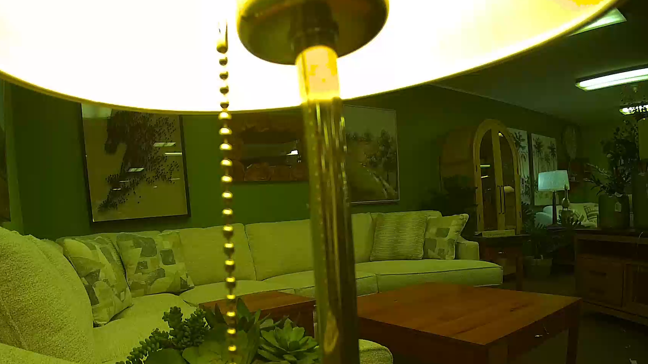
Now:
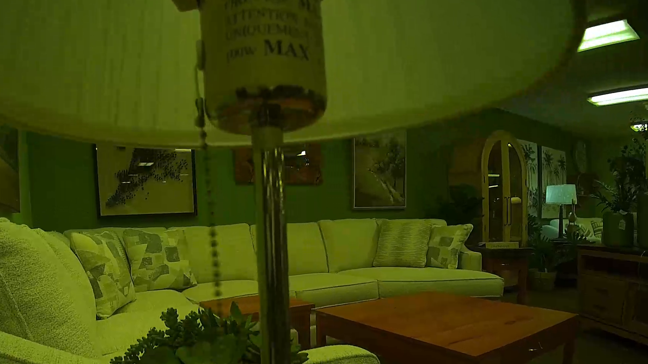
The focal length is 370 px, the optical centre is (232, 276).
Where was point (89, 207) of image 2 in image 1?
[81, 214]
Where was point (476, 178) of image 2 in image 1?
[468, 168]
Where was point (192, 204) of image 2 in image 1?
[185, 206]
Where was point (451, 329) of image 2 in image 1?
[456, 318]
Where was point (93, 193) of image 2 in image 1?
[84, 200]
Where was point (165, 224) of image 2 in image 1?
[159, 227]
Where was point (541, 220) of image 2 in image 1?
[534, 207]
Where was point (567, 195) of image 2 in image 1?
[559, 181]
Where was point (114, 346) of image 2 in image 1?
[113, 353]
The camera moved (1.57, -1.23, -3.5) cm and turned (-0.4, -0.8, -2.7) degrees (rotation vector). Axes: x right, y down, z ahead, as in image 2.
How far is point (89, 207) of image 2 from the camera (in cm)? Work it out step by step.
In image 1: (81, 214)
Lens distortion: small
Corrected for the turn = (81, 214) rotated by (0.4, 0.8, 2.7) degrees = (90, 205)
Disparity in y = 205 − 207 = -2 px, too small to triangulate
Depth by eye ≈ 255.4 cm
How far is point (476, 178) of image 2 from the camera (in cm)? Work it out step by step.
In image 1: (468, 168)
Lens distortion: too large to triangulate
Depth by eye ≈ 362.3 cm
